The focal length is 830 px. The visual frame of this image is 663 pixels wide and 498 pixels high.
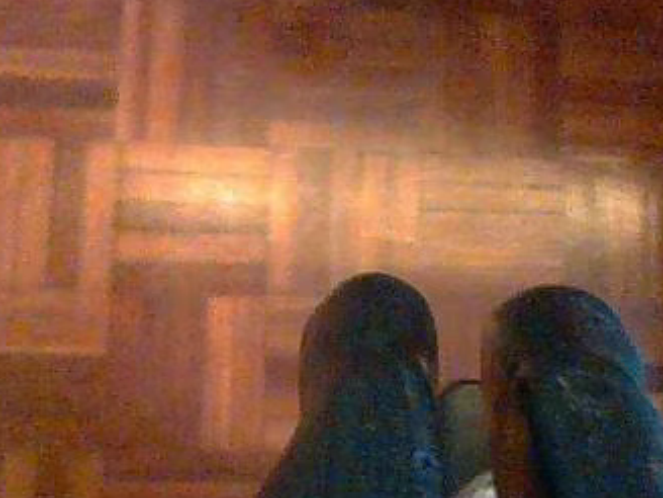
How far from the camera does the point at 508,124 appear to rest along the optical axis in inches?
27.77

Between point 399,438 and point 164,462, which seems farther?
point 164,462

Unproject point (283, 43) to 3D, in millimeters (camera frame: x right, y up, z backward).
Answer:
(-40, 175, -711)

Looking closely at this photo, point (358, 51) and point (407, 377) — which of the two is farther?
point (358, 51)

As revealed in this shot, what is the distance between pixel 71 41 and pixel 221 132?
0.476ft

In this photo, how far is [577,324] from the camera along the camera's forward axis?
0.082m

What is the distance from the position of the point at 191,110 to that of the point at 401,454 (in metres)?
0.659

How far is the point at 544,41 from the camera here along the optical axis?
2.379 ft

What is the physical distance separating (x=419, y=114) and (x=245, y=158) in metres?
0.153

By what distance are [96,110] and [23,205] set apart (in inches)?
3.81

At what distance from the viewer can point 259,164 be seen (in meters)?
0.697

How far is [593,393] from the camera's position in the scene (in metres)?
0.070

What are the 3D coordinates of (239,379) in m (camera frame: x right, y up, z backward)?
(-0.073, -0.104, -0.652)

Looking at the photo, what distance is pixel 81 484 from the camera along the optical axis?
0.638 meters

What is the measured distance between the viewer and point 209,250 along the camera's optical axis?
673 mm

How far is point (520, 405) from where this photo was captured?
0.246 ft

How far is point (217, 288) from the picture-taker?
66.5 cm

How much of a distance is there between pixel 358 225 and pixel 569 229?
0.181 m

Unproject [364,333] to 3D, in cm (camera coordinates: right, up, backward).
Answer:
(0.3, -0.9, -8.6)

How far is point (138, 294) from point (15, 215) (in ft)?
0.382

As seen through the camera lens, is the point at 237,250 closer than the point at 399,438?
No
